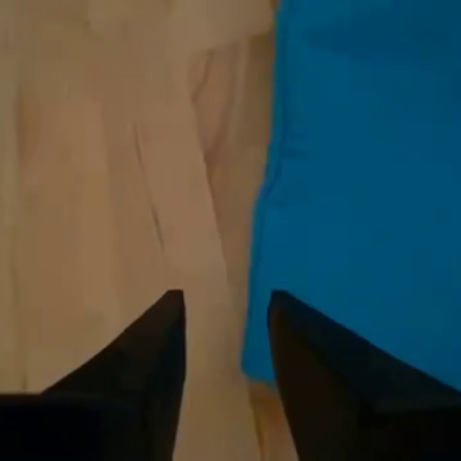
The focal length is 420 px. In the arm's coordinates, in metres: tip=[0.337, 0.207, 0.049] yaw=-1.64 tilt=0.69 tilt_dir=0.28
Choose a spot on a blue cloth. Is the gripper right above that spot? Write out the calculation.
Blue cloth: pixel (425, 217)
Where the gripper would land: (254, 319)
Error right in the image ≈ 0.066 m
Error up in the image ≈ 0.037 m
Image right, in the arm's axes = (cos(yaw), sin(yaw)) = (cos(-1.64), sin(-1.64)) = (-0.069, -0.998)
Image up, in the arm's axes = (-sin(yaw), cos(yaw)) = (0.998, -0.069)
Move = error right × image right + error up × image up = 0.066 × (-0.069, -0.998) + 0.037 × (0.998, -0.069) = (0.032, -0.068) m
Target = tip + move = (0.337, 0.207) + (0.032, -0.068) = (0.369, 0.139) m
Length of the move = √(0.032² + (-0.068)²) = 0.075 m
Lined up (within 0.02 m)? 0.075 ≥ 0.02, so no
